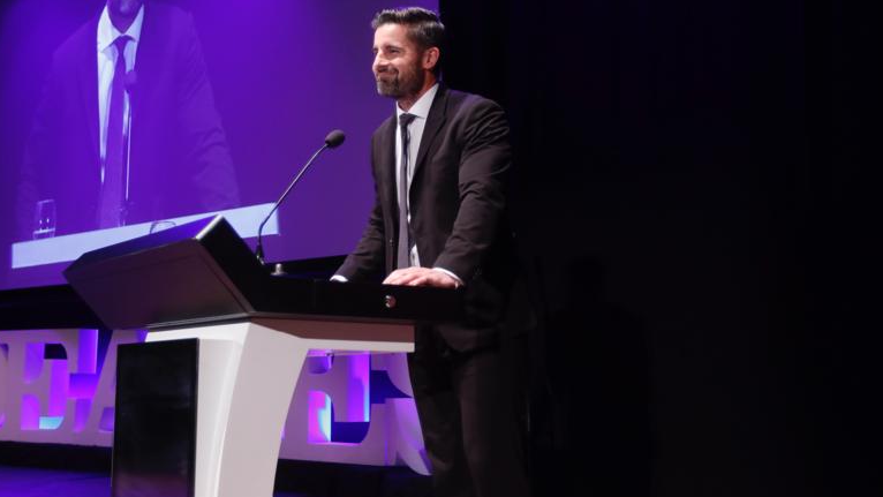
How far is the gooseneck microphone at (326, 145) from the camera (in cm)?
225.4
